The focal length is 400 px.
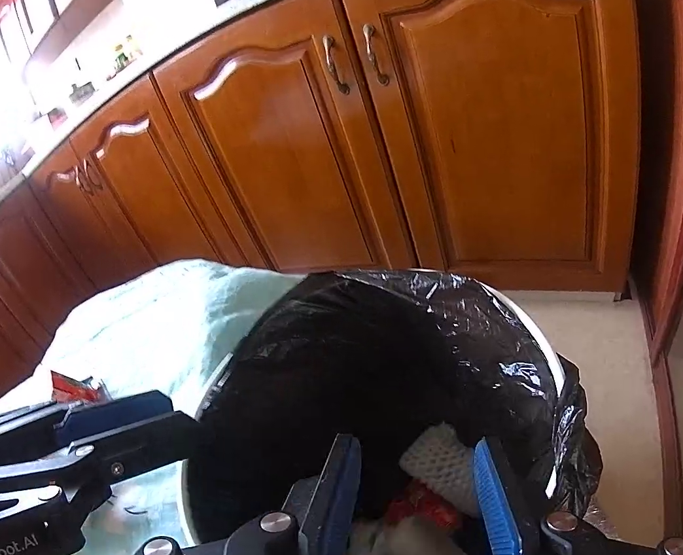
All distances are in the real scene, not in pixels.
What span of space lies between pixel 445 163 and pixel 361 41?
264 millimetres

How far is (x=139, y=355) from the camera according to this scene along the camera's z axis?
34.6cm

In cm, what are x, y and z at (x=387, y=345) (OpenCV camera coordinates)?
(2.9, 4.3, 25.5)

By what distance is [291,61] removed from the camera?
0.65 meters

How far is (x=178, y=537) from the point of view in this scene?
0.598 ft

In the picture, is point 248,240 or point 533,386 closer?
point 533,386

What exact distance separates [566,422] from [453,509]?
188 millimetres

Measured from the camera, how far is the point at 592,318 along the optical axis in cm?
74.5

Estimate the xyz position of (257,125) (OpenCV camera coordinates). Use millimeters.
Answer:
(-176, -307, 760)

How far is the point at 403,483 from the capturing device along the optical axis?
11.78 inches

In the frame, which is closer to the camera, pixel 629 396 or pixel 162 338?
pixel 162 338

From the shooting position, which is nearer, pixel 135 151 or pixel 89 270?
pixel 135 151

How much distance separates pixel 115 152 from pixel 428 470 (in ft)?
3.50

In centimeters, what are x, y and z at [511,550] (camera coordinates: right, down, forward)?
(3.3, 5.5, 6.3)

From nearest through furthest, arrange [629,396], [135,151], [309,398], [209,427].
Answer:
[209,427] < [309,398] < [629,396] < [135,151]

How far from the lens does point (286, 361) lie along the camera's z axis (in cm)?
24.9

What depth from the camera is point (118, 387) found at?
12.72 inches

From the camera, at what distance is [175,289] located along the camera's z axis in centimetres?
55.6

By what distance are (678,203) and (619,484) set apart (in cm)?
47.2

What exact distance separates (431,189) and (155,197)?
72.3 centimetres

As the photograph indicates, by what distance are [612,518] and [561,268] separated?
49.3 centimetres

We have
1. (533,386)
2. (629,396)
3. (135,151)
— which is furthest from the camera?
(135,151)

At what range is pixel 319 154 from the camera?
759 mm
